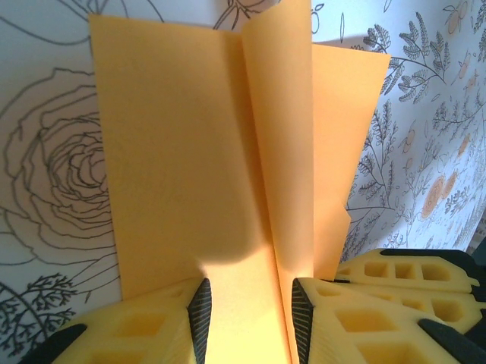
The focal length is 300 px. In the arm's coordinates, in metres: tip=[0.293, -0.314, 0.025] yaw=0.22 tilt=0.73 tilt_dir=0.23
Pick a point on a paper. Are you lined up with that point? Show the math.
Paper: pixel (182, 152)
Spot straight below the gripper: (234, 277)
Error right in the image ≈ -0.014 m
Error up in the image ≈ 0.047 m
Image right, in the arm's axes = (cos(yaw), sin(yaw)) = (cos(0.22), sin(0.22)) = (0.976, 0.218)
Image up, in the arm's axes = (-sin(yaw), cos(yaw)) = (-0.218, 0.976)
Move = error right * image right + error up * image up = -0.014 * (0.976, 0.218) + 0.047 * (-0.218, 0.976) = (-0.024, 0.043) m
Target = tip + move = (0.293, -0.314) + (-0.024, 0.043) = (0.269, -0.271) m
Length of the move = sqrt((-0.024)^2 + 0.043^2) = 0.049 m
Lined up (within 0.02 m)? 0.049 >= 0.02, so no
